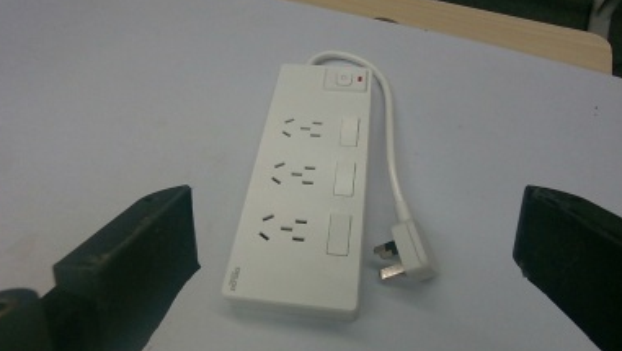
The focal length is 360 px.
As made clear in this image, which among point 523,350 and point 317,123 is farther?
point 317,123

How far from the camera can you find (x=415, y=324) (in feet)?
0.75

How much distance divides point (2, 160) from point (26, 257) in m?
0.11

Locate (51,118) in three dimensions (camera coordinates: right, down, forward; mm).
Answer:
(-249, -55, 345)

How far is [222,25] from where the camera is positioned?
41.1 cm

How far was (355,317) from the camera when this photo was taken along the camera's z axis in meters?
0.22

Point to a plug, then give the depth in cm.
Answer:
(404, 253), 22.1 cm

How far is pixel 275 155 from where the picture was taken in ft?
0.91

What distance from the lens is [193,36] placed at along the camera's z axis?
15.84 inches

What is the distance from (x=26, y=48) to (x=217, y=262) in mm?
358

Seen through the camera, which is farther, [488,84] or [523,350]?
[488,84]

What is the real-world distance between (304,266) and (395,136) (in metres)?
0.15

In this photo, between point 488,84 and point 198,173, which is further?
point 488,84

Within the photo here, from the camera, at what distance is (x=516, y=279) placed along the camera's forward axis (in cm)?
23.7

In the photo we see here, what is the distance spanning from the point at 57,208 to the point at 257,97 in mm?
192

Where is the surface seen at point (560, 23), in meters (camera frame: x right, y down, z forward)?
(0.943, -0.574, 1.306)

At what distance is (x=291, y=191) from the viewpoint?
25.8 cm

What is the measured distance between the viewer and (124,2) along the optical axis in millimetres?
447
